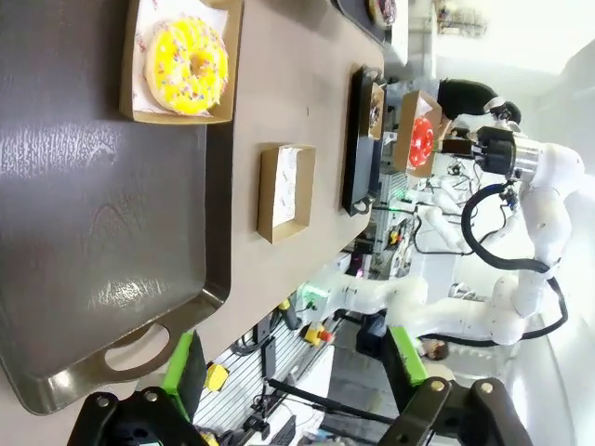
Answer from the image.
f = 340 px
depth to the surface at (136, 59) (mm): 230
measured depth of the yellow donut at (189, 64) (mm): 261
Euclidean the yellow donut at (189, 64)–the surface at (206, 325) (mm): 319
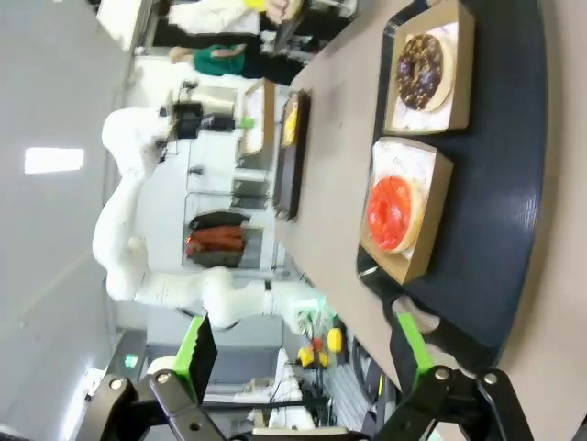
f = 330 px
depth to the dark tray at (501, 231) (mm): 252
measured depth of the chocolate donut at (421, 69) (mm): 313
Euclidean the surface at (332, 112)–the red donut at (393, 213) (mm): 422
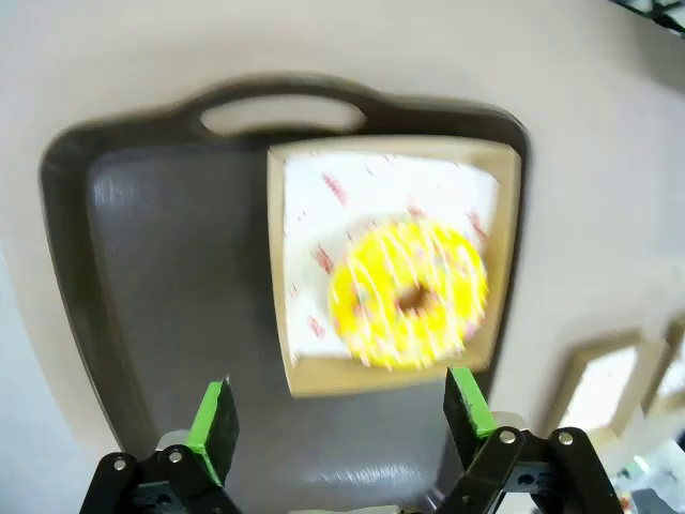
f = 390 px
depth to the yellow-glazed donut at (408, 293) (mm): 210
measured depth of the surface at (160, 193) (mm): 208
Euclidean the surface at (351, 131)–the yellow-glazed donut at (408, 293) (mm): 96
